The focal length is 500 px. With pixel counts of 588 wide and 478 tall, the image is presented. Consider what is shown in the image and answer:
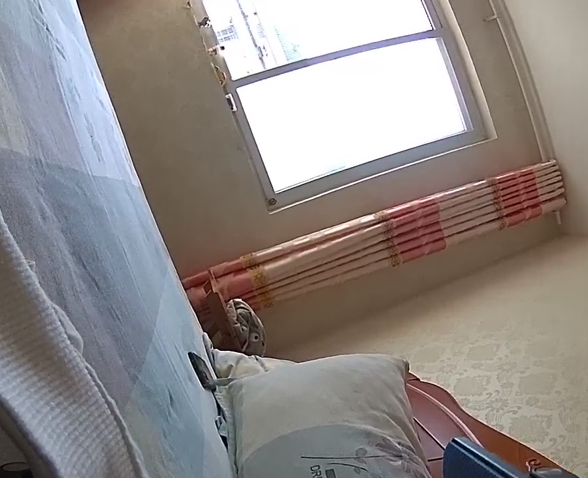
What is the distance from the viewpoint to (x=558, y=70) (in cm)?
233.4

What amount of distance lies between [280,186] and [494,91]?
4.519 ft

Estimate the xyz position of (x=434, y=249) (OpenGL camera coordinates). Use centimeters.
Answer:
(72.7, -4.0, -251.6)

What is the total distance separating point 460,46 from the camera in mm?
2643

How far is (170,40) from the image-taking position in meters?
2.306

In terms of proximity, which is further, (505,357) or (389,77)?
(389,77)

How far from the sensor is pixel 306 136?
257.3 centimetres

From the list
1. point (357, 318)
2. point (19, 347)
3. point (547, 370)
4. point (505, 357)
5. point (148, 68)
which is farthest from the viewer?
point (357, 318)

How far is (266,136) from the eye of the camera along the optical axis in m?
2.536

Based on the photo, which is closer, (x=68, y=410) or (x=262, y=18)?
(x=68, y=410)

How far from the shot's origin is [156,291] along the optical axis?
86.3 centimetres

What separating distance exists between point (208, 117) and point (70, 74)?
1.664m

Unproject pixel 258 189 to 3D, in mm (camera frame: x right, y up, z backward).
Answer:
(-173, 247, -2455)

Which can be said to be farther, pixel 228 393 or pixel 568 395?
pixel 568 395

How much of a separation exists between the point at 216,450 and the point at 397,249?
185.8 cm

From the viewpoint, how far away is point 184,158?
92.80 inches

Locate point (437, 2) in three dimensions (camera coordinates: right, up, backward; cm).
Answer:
(82.9, 142.9, -262.5)

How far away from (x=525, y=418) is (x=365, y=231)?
1.297 metres

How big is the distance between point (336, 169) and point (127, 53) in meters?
1.229

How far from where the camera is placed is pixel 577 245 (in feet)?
8.120

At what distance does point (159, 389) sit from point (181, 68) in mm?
2107

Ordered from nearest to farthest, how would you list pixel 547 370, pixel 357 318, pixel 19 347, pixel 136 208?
pixel 19 347 < pixel 136 208 < pixel 547 370 < pixel 357 318

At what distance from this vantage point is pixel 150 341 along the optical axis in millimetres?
610
